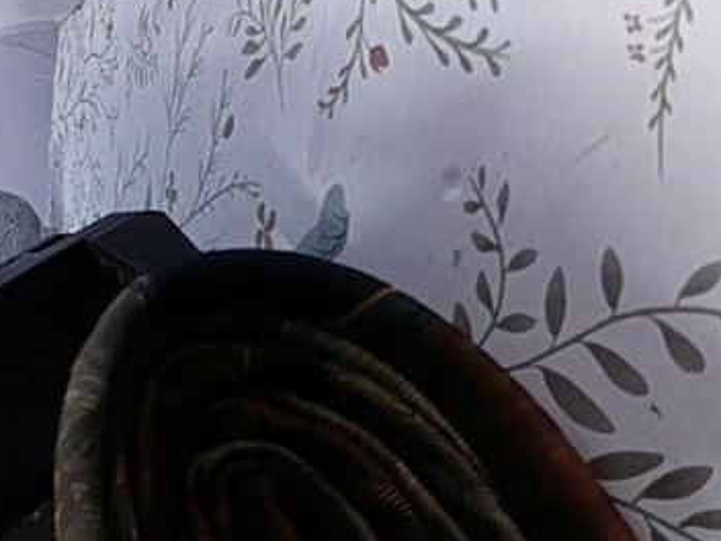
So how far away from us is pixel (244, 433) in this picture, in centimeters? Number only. 9.4
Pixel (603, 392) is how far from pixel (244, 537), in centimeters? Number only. 5.0
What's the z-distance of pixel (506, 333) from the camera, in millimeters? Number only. 96
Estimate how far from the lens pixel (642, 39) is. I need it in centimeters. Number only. 7.5
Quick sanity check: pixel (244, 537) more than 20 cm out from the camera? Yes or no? no
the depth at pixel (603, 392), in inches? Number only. 3.2
